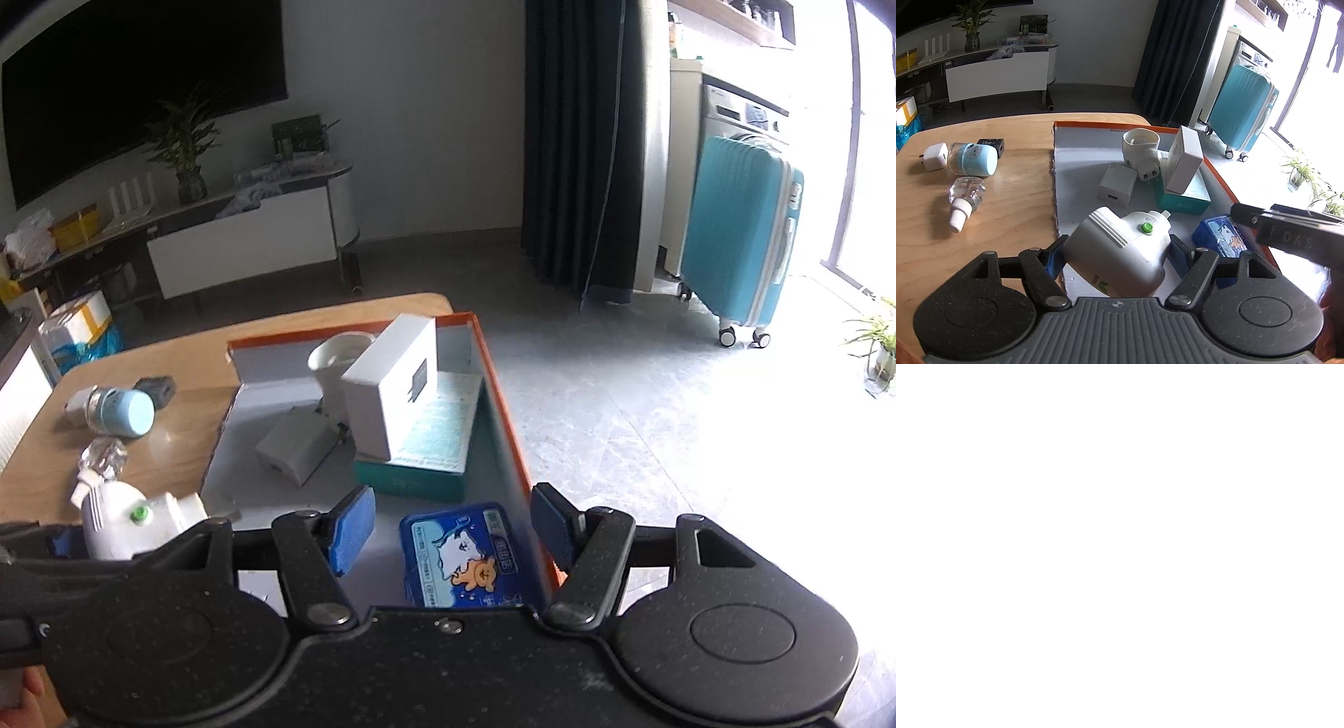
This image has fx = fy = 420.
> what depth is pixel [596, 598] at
About 6.0 centimeters from the camera.
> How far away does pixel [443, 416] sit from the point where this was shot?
About 27.2 centimeters from the camera.
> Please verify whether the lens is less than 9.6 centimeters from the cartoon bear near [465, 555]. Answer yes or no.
no
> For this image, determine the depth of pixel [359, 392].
21.7 centimeters, roughly.
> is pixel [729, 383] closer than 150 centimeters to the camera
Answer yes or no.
yes
